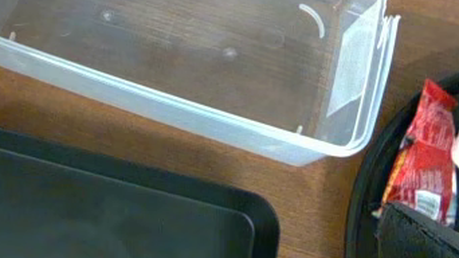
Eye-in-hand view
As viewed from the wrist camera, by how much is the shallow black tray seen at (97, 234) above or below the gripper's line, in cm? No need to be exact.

Down by 18 centimetres

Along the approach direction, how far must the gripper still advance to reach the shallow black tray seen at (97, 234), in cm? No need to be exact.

17 centimetres

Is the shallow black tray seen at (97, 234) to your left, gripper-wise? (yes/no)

Yes

